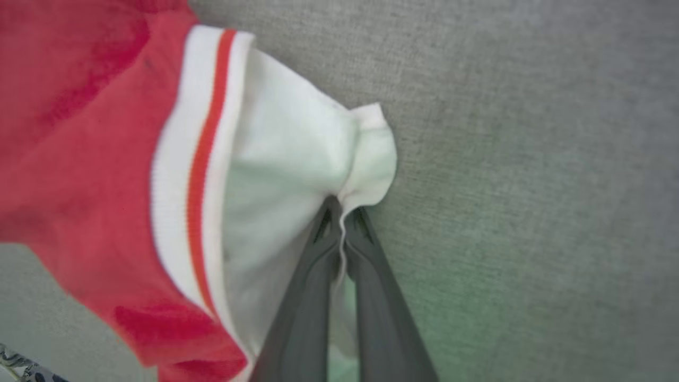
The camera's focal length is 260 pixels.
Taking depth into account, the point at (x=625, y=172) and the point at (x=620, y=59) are 3.5 centimetres apart.
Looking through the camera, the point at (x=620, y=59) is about 7.4 centimetres away.
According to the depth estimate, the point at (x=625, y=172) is 7.3 centimetres from the camera.
